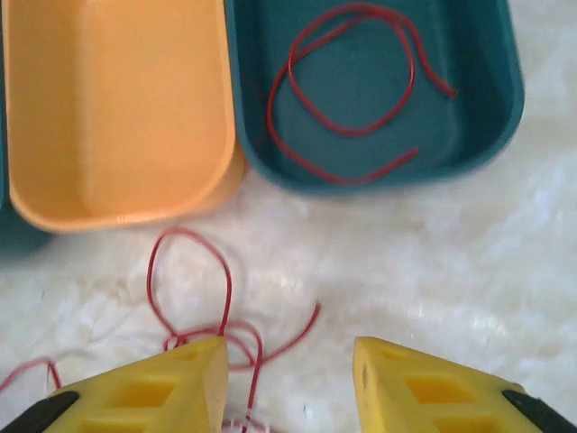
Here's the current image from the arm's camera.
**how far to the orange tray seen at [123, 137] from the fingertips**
26.8 centimeters.

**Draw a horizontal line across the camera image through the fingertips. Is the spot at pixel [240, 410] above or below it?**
Below.

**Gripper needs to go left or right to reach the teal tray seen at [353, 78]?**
Right.

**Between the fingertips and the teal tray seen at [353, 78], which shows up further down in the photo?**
The fingertips.

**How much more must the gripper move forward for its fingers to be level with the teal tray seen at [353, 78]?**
22.4 centimeters.

